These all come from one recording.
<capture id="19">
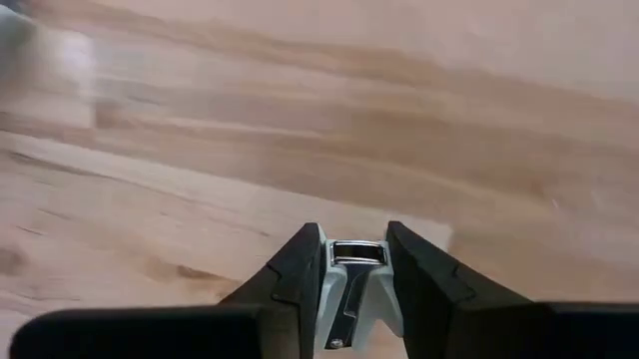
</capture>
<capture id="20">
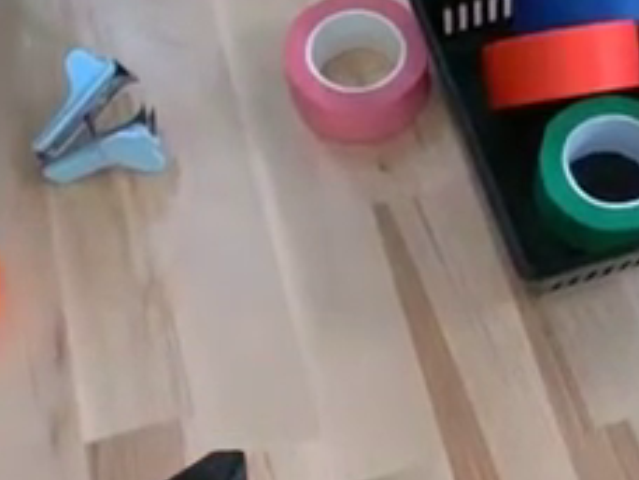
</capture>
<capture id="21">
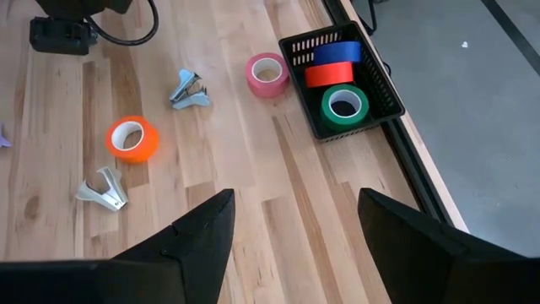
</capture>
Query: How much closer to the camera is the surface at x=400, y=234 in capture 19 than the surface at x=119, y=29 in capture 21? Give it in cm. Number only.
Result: 36.7
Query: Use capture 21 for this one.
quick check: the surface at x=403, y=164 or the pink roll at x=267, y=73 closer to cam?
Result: surface at x=403, y=164
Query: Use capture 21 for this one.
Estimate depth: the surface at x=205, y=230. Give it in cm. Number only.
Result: 7.1
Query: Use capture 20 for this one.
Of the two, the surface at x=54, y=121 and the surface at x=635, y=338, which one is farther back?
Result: surface at x=54, y=121
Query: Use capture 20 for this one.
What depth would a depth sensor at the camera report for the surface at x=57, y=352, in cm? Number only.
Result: 37.3
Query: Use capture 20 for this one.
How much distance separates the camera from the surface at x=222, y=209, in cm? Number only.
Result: 39.6
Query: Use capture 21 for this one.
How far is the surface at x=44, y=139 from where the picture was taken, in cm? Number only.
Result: 38.7
